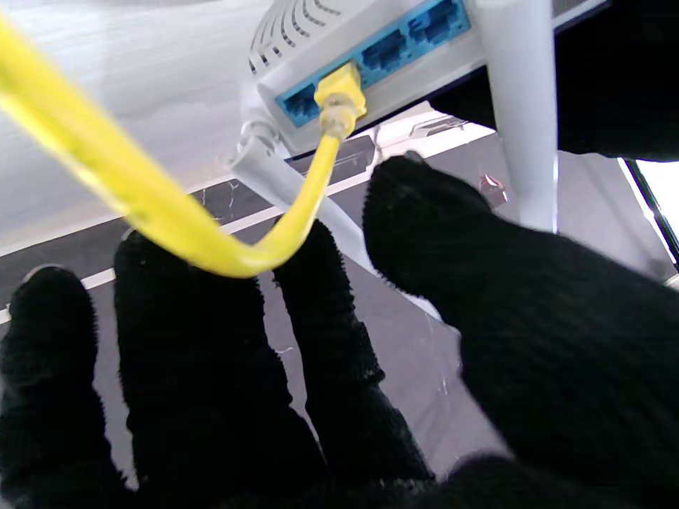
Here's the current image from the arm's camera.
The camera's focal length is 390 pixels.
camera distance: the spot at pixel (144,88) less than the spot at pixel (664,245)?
yes

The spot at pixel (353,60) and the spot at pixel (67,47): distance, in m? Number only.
0.137

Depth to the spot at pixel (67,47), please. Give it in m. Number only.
0.159

